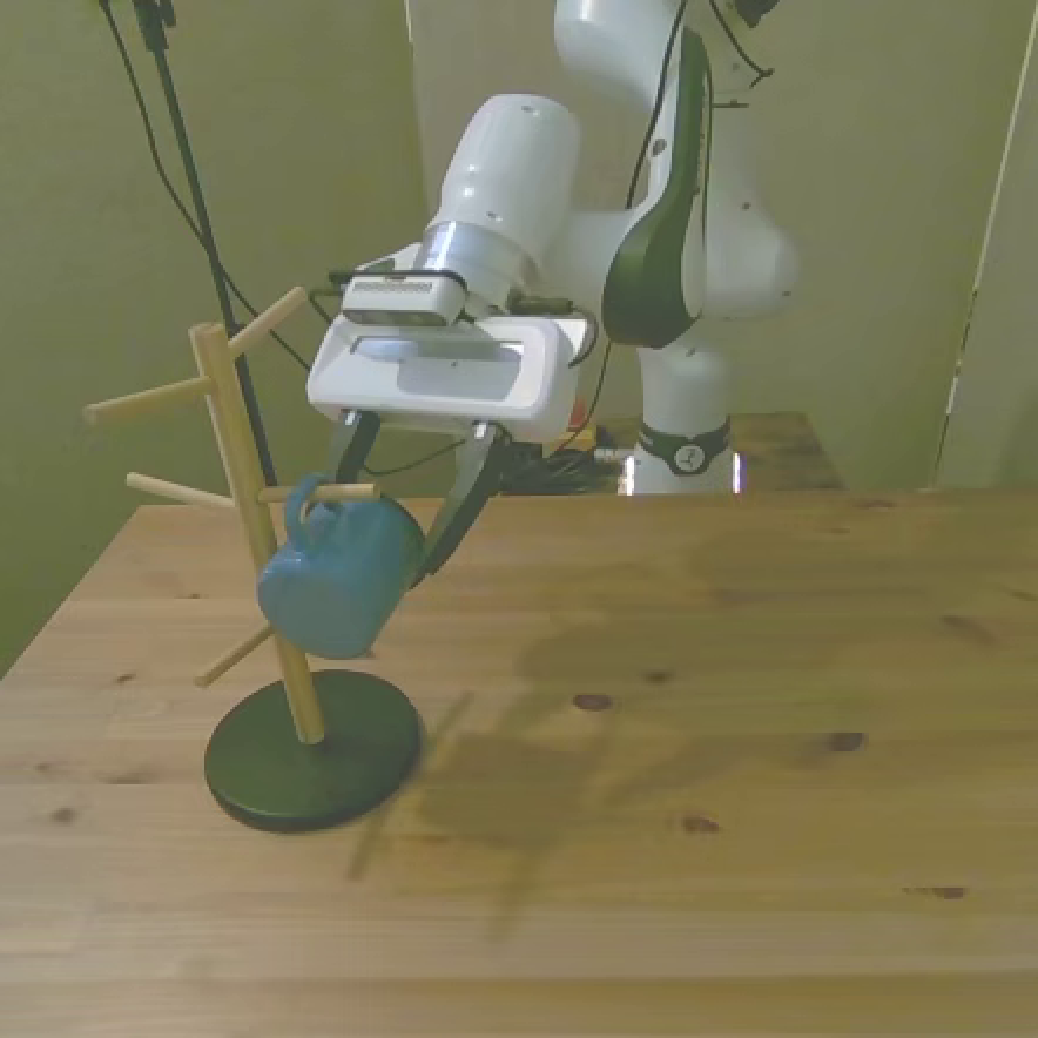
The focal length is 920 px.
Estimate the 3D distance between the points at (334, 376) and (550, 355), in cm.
16.6
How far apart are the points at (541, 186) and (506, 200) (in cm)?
2.8
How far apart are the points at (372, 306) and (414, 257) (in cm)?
4.6
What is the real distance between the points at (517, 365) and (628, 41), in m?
0.315
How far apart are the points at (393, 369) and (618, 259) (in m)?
0.184
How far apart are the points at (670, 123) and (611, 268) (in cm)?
13.1
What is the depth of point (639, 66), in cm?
70.6
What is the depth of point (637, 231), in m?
0.670
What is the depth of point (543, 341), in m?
0.574
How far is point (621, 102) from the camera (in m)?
0.754
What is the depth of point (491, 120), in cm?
62.3
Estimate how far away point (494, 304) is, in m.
0.601
